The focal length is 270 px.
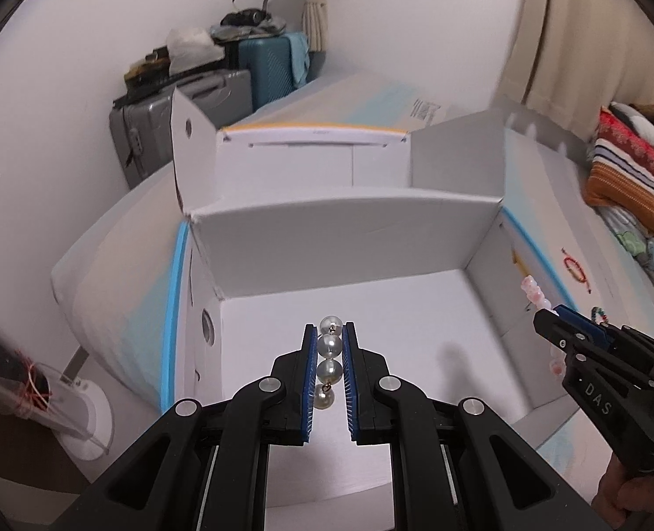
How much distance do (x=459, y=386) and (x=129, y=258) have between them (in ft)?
1.496

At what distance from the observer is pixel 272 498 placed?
163 millimetres

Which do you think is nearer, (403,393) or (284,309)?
(403,393)

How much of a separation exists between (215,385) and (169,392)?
102mm

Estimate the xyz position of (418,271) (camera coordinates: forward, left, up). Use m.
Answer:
(0.332, -0.117, -0.007)

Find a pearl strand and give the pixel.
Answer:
[329,345]

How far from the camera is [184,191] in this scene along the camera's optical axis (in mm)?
203

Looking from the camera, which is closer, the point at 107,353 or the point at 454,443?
the point at 454,443

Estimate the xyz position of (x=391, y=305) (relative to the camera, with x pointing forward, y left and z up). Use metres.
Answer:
(0.305, -0.075, -0.047)

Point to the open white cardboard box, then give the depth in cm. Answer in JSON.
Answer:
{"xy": [344, 244], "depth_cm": 27.0}

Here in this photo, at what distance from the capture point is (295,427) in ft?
0.199

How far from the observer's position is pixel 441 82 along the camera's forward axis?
3.095 ft

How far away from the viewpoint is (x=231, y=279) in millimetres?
270

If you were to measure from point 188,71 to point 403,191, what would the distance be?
0.817 m

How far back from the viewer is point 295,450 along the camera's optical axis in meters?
0.197

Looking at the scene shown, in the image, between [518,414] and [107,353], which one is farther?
[107,353]

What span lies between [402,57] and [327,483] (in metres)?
1.408

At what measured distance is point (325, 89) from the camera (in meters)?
0.839

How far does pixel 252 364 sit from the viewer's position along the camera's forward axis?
0.811ft
